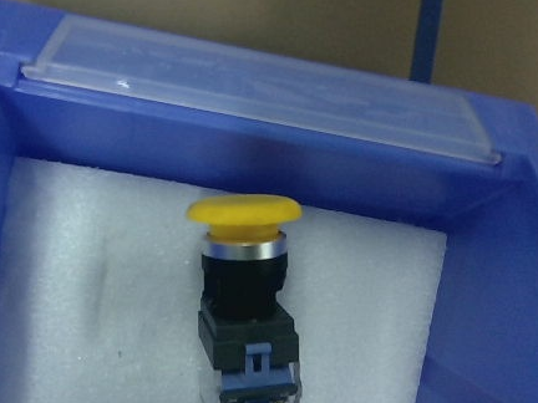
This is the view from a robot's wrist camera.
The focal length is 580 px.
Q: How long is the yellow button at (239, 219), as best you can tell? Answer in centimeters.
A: 3.5 cm.
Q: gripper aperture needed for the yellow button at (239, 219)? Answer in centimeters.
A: 1.6 cm.
